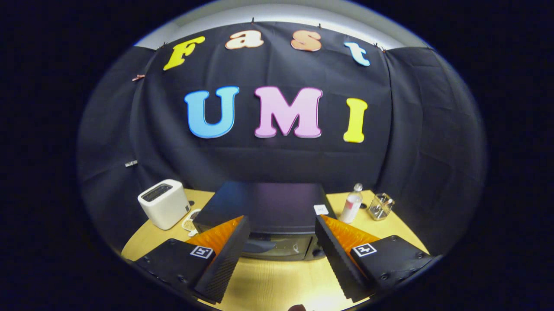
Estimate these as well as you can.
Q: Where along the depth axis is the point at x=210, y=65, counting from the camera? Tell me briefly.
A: Estimated at 63.0 cm.
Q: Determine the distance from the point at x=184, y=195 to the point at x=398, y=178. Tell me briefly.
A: Just about 127.6 cm.
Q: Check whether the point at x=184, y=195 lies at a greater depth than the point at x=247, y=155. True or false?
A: false
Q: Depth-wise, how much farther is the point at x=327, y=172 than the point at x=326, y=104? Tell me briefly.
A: Just about 13.2 cm.
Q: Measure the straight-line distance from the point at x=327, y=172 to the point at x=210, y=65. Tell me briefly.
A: 113.9 cm
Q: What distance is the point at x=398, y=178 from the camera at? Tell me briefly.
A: Around 73.8 cm.
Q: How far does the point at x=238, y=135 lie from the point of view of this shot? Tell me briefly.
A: 79.1 cm.
